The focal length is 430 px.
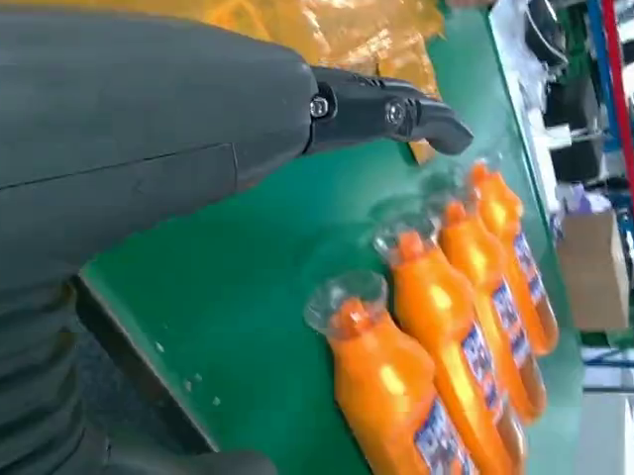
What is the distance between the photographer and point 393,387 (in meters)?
0.276

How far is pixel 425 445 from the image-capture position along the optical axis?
28.9 centimetres

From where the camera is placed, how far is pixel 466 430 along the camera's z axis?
1.110 feet

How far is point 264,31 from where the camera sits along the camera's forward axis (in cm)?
30.3

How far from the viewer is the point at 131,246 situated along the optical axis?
0.224 metres

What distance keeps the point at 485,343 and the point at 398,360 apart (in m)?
0.132

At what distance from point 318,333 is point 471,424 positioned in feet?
0.503

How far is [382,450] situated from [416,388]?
0.048 metres

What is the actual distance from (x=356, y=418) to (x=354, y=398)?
1.5 centimetres

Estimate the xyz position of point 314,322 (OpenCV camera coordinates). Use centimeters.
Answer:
(-0.1, 5.8, 29.2)

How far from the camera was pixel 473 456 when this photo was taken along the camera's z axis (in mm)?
342

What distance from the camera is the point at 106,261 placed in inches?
8.43

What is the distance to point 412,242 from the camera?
1.146ft

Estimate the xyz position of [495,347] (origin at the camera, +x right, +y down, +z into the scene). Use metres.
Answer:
(0.180, 0.112, 0.410)

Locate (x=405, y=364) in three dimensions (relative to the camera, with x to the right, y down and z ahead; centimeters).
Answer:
(6.1, 8.7, 28.3)

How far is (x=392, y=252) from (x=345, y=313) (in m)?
0.093

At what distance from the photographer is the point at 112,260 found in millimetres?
216
